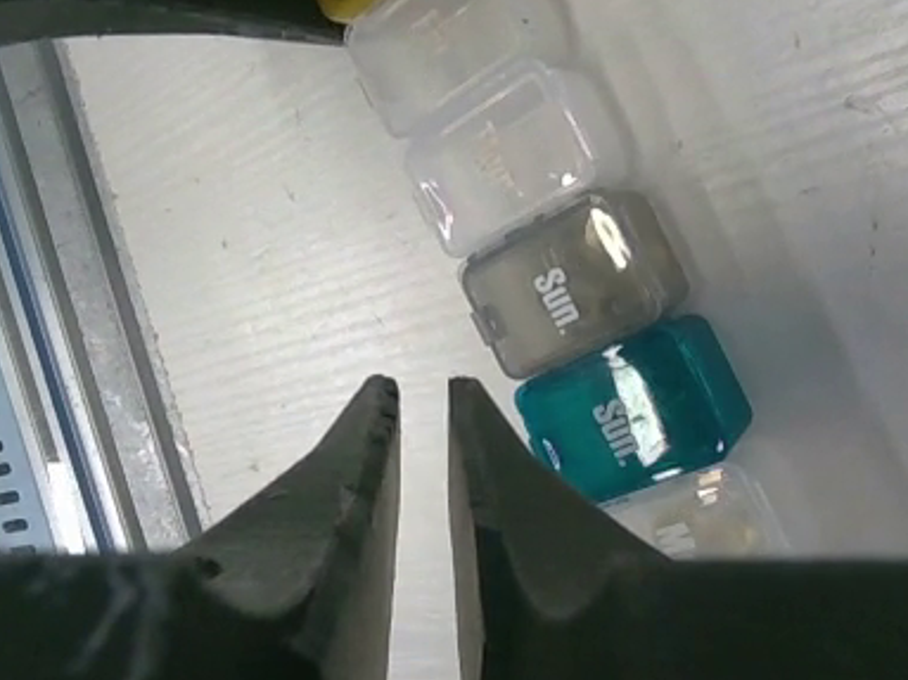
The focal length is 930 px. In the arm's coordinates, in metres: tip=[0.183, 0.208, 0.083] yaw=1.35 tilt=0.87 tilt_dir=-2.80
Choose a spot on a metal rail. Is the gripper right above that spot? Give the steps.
Metal rail: pixel (29, 330)
Going straight down, the gripper lands at: (545, 342)
Error right in the image: about -0.205 m
Error up in the image: about -0.027 m
Image right, in the arm's axes = (cos(yaw), sin(yaw)) = (cos(1.35), sin(1.35)) = (0.219, 0.976)
Image up, in the arm's axes = (-sin(yaw), cos(yaw)) = (-0.976, 0.219)
Move = error right * image right + error up * image up = -0.205 * (0.219, 0.976) + (-0.027) * (-0.976, 0.219) = (-0.019, -0.206) m
New position = tip + move = (0.183, 0.208) + (-0.019, -0.206) = (0.164, 0.002) m
Length of the move = sqrt((-0.019)^2 + (-0.206)^2) = 0.207 m
Lined up (within 0.02 m)? 0.207 >= 0.02, so no
